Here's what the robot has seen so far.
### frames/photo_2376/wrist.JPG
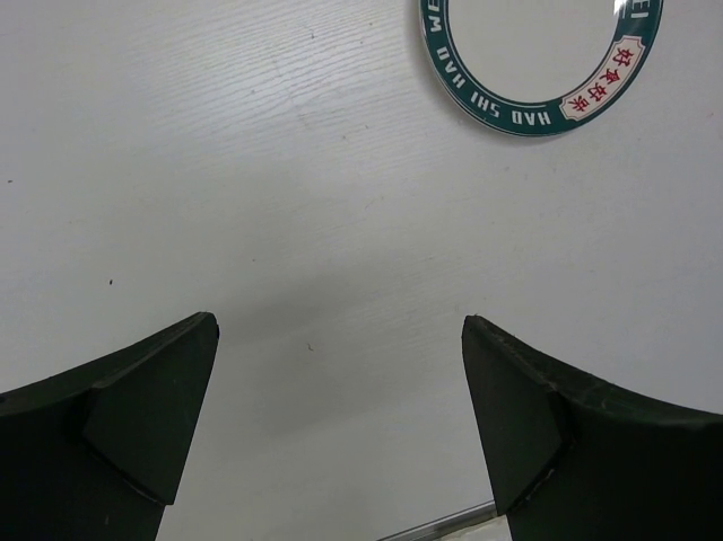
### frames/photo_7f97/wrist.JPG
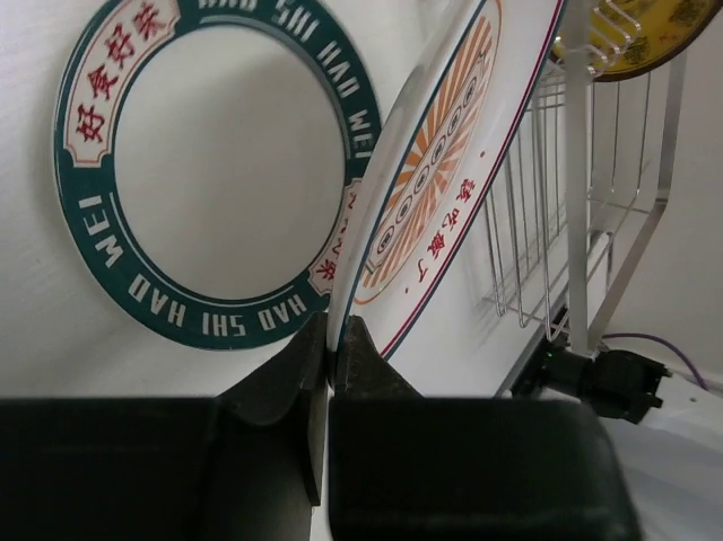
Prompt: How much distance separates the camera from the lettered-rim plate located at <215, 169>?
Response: Close to 20.6 cm.

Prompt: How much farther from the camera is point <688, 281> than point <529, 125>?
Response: Looks like 28.9 cm.

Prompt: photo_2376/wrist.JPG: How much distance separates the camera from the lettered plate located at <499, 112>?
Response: The lettered plate located at <499, 112> sits about 32.3 cm away.

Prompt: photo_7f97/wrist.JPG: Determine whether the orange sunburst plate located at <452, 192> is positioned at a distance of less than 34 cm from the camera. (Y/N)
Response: Y.

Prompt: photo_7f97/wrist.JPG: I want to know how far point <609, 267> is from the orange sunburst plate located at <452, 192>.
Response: ~78.2 cm

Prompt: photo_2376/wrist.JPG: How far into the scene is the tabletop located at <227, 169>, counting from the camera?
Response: The camera is 32.8 cm from the tabletop located at <227, 169>.

